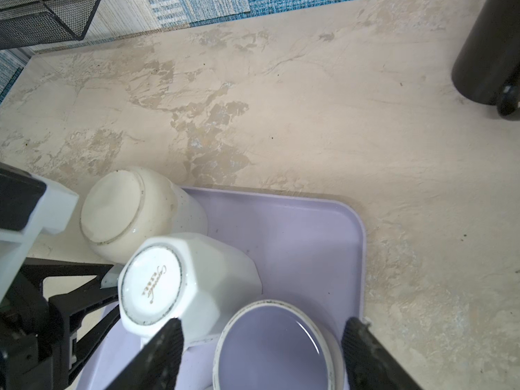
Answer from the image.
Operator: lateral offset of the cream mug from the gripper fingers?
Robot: 0.104m left
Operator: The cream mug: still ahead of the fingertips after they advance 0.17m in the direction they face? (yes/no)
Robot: No
